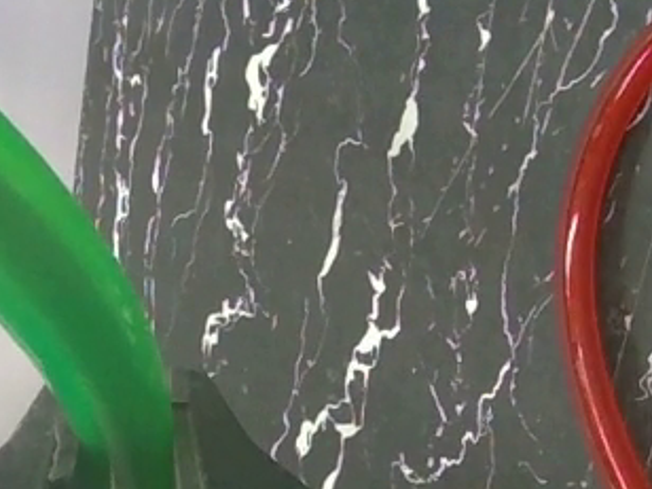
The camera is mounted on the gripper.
Is distance camera to pixel (358, 109) smaller than 25 centimeters?

no

What is the true 3D distance from pixel (246, 70) to pixel (547, 151) (cm)? A rough figure will do. Just the number.

22

Can you tell me which is farther away, pixel (246, 70) or pixel (498, 94)?

pixel (246, 70)

Determine whether pixel (532, 331) or pixel (375, 157) is closer to the camera.

pixel (532, 331)

What's the z-distance of pixel (214, 272) from the camera (cm)? A rough figure will do. Just the number.

54

Report the depth value at pixel (547, 151). I need it in cm. A rough figure will do. Just the number.

35

